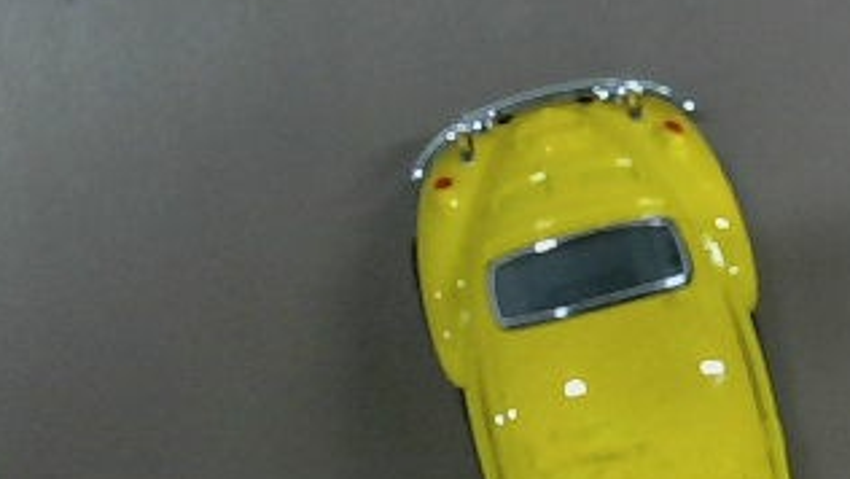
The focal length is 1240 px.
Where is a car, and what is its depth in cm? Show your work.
Position in the image: (585, 270)
Endpoints: (484, 477), (776, 404)
Size in the image = √((776 − 484)² + (477 − 404)²) = 301 px
Real size ≈ 4.0 cm
Depth = focal length × real size ÷ size in the image = 1240 × 4.0 ÷ 301 = 16.5 cm
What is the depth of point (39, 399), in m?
0.183
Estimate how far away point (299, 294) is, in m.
0.181
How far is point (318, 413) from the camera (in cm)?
18.5
